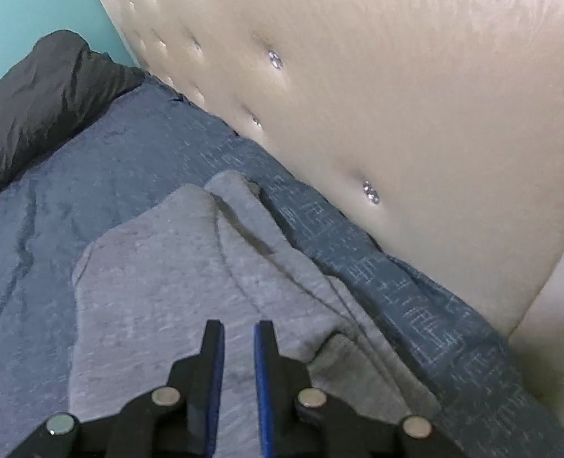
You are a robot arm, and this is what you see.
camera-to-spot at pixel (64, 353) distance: 0.304 metres.
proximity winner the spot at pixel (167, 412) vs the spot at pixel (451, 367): The spot at pixel (167, 412).
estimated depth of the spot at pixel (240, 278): 0.219 metres.
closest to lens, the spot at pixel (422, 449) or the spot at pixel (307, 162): The spot at pixel (422, 449).
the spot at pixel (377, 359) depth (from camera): 0.164 metres.
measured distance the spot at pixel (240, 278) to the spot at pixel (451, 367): 0.147 metres.
